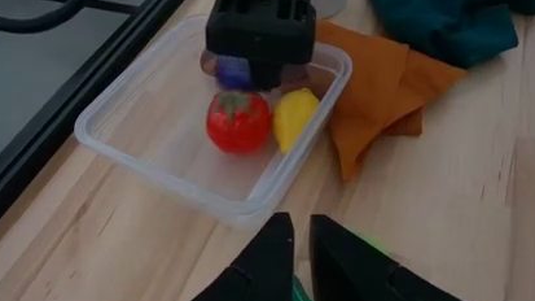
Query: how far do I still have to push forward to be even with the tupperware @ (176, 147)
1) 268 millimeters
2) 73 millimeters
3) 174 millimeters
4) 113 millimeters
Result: 1)
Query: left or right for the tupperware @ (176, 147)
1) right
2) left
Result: 2)
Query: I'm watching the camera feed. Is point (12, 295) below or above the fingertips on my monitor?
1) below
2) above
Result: 1)
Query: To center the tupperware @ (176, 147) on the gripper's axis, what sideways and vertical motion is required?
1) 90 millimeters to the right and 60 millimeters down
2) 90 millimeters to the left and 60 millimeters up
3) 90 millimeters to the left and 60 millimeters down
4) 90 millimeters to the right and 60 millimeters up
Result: 3)
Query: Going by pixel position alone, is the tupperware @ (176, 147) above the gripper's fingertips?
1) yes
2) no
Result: 1)
